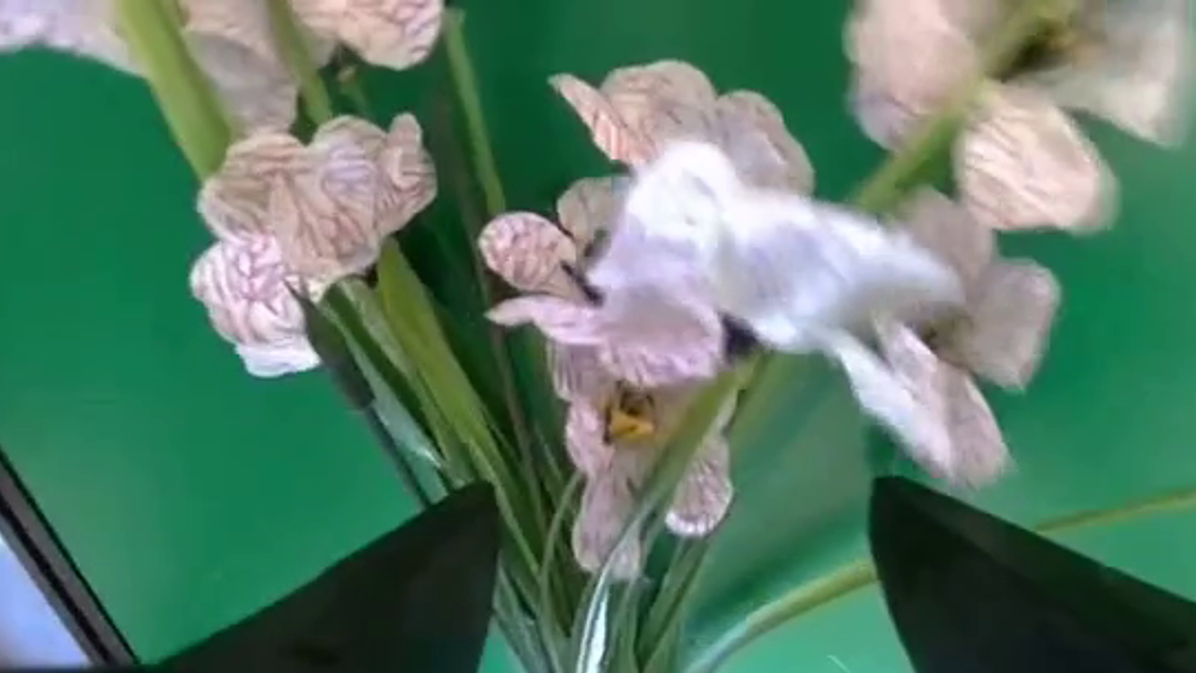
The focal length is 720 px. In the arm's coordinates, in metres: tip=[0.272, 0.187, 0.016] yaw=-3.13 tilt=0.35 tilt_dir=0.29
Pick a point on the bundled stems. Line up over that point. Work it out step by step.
Bundled stems: pixel (623, 643)
Where the gripper would land: (680, 518)
Error right in the image ~ -0.008 m
Error up in the image ~ -0.027 m
Image right, in the arm's axes = (cos(yaw), sin(yaw)) = (cos(-3.13), sin(-3.13)) = (-1.000, -0.012)
Image up, in the arm's axes = (-sin(yaw), cos(yaw)) = (0.012, -1.000)
Move = error right * image right + error up * image up = -0.008 * (-1.000, -0.012) + (-0.027) * (0.012, -1.000) = (0.008, 0.027) m
Target = tip + move = (0.272, 0.187) + (0.008, 0.027) = (0.280, 0.214) m
Distance to move = sqrt(0.008**2 + 0.027**2) = 0.028 m
Lined up to begin with (within 0.02 m)? 0.028 >= 0.02, so no
